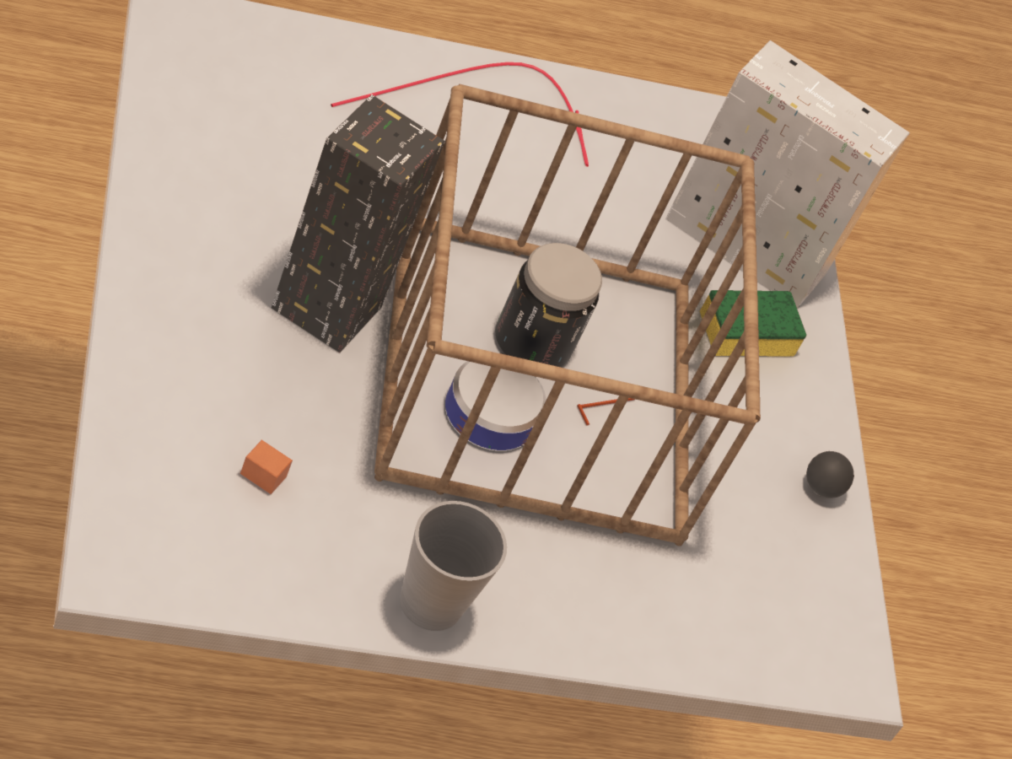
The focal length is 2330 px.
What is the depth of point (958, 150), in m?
3.849
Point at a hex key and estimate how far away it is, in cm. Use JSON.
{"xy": [594, 404], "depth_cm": 210.1}
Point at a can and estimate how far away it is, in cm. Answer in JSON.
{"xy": [500, 409], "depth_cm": 202.4}
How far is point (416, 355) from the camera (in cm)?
193.0
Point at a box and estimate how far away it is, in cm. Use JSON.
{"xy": [794, 166], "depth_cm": 215.6}
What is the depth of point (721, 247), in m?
2.100
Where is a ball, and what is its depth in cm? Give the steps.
Location: (830, 474)
Opposite edges: (806, 474), (853, 474)
Apparent size = 853 - 806 = 47 px
True size ~ 4.2 cm
Depth = focal length * true size / apparent size = 2330 * 4.2 / 47 = 208.2 cm
